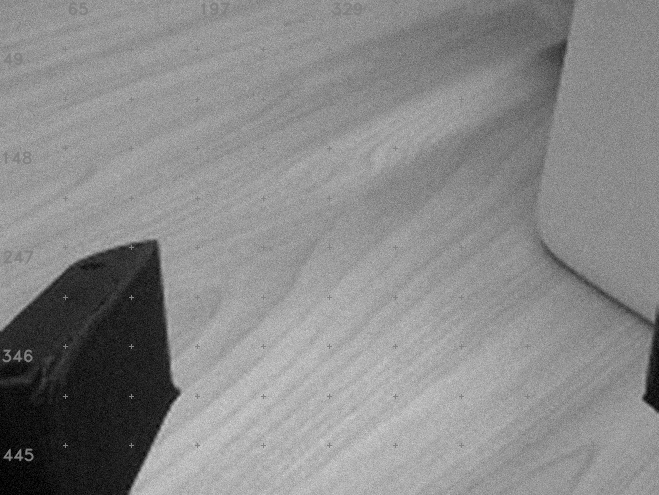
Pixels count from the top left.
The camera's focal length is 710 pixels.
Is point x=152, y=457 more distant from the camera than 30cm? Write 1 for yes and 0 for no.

0

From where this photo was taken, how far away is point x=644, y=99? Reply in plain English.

Seen from the camera, point x=644, y=99 lies at a depth of 21.0cm.

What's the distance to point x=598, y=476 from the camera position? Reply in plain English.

Point x=598, y=476 is at a depth of 20.5cm.

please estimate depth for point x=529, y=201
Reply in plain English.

The distance from the camera to point x=529, y=201 is 30.4cm.

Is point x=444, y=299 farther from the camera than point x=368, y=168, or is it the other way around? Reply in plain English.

From the camera's viewpoint, the farther of point x=444, y=299 and point x=368, y=168 is point x=368, y=168.

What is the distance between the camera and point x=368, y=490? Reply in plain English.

Point x=368, y=490 has a depth from the camera of 20.3cm.

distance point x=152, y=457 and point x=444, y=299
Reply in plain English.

A straight line from point x=152, y=457 to point x=444, y=299 would be 11.5cm long.

